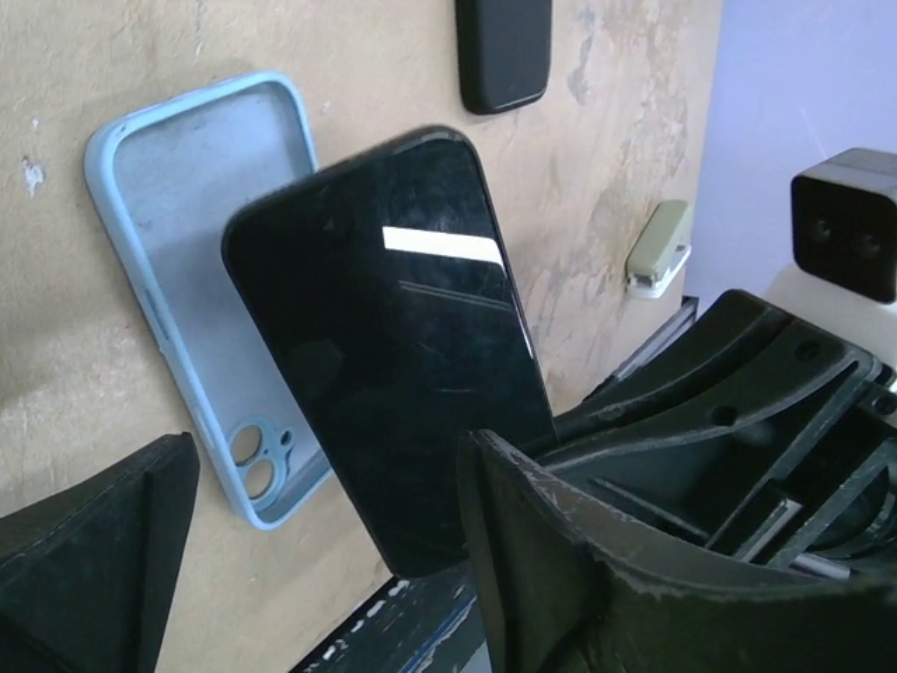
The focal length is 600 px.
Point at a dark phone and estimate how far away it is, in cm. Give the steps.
Location: (366, 260)
Endpoints: (301, 407), (519, 307)
Apparent size = √((519 − 301)² + (407 − 307)²) = 240 px
Real size ≈ 6.9 cm
Distance = focal length × real size / apparent size = 600 × 6.9 / 240 = 17.2 cm
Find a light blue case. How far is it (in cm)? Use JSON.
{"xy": [201, 153], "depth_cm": 18.2}
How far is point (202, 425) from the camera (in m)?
0.20
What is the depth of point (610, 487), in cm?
20.0
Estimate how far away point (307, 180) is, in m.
0.15
